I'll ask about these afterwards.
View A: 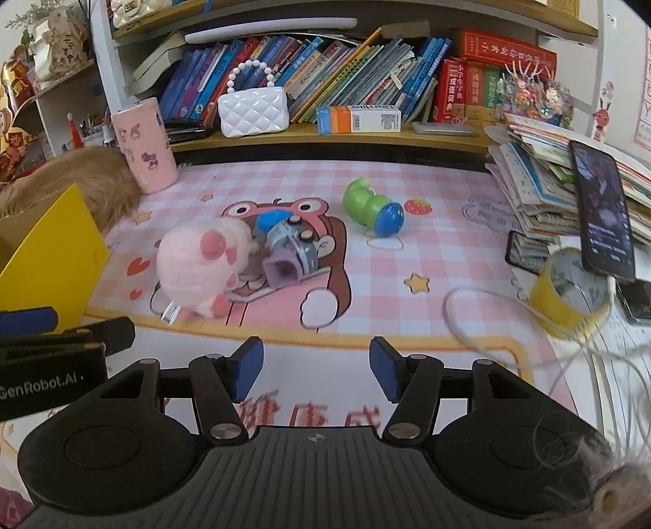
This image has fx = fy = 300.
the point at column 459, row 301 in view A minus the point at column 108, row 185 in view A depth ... -15.4 centimeters.
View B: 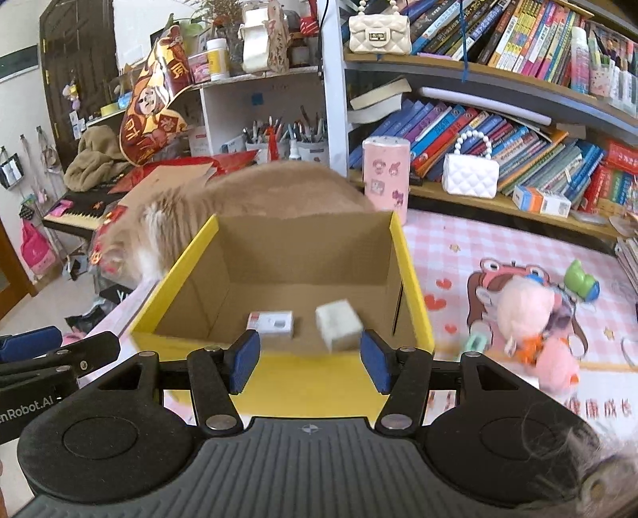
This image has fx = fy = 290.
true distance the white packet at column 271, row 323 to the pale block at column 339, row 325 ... 8.4 centimeters.
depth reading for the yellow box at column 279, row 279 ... 43.3 centimeters.
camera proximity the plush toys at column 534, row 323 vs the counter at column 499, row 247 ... The plush toys.
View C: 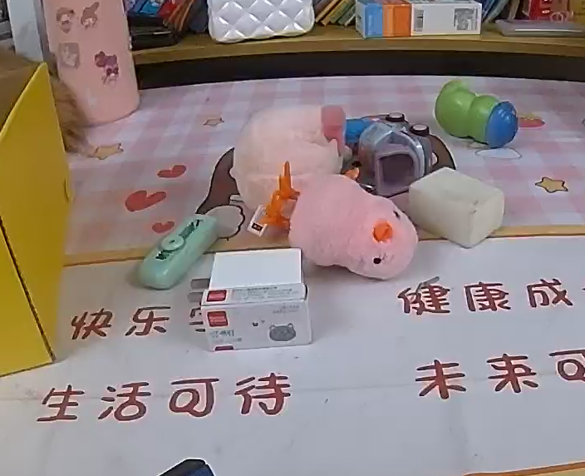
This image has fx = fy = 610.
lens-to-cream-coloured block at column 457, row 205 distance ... 39.1 centimeters.
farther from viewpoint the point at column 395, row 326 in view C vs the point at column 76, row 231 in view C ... The point at column 76, row 231 in view C.
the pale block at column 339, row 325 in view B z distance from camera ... 32.8 centimeters.
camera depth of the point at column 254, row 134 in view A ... 51.4 centimeters.
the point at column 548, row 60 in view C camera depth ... 72.7 centimeters.
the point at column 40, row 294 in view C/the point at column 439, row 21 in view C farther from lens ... The point at column 439, row 21 in view C.
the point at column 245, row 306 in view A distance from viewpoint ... 27.8 centimeters.
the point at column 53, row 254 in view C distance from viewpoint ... 39.0 centimeters.
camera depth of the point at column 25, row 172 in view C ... 35.0 centimeters.
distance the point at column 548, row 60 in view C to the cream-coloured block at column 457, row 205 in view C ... 45.0 centimeters.
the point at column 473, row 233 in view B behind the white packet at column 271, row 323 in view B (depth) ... 16.9 centimeters.
